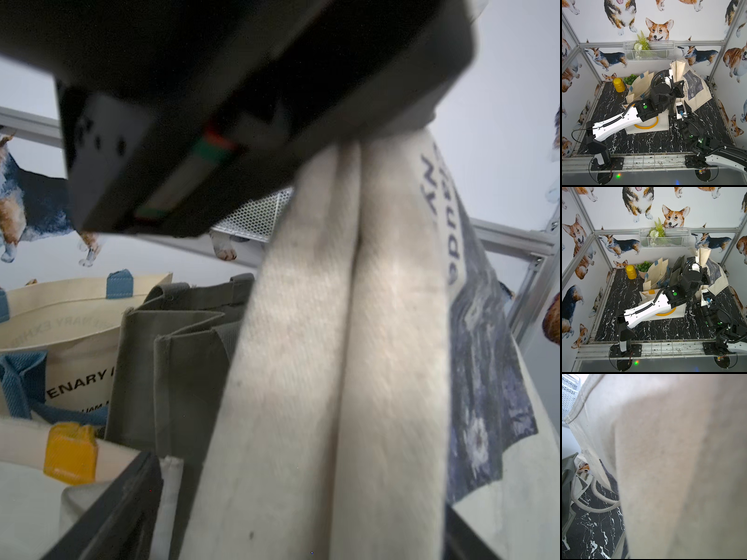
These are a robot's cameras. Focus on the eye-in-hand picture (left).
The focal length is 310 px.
Q1. gripper axis vs the grey bags at (184,338): inside 2 inches?
A1. No

Q2. Along the approach direction, how far is the grey bags at (184,338) past the fingertips?
A2. That'd be 6.4 inches.

